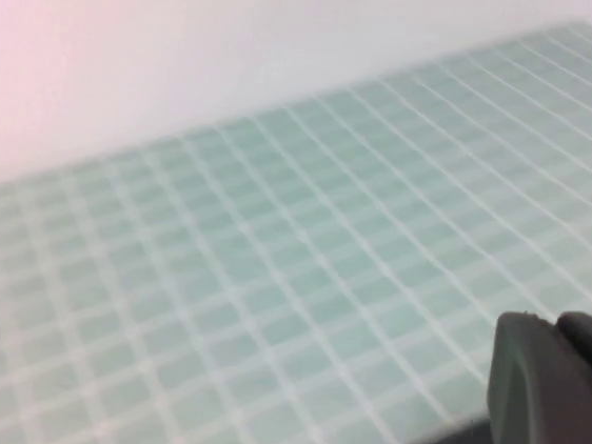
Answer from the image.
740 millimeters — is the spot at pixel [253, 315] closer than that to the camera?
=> Yes.
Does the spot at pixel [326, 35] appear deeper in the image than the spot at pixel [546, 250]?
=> Yes.
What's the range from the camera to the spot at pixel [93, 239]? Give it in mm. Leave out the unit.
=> 639
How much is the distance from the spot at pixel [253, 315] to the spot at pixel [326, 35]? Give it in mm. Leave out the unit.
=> 367
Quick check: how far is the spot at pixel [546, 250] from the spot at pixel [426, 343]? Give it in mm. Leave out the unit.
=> 162
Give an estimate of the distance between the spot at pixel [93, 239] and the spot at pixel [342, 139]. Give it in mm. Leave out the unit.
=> 302
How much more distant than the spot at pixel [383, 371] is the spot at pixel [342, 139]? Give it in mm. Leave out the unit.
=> 246
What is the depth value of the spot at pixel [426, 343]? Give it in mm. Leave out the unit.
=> 521
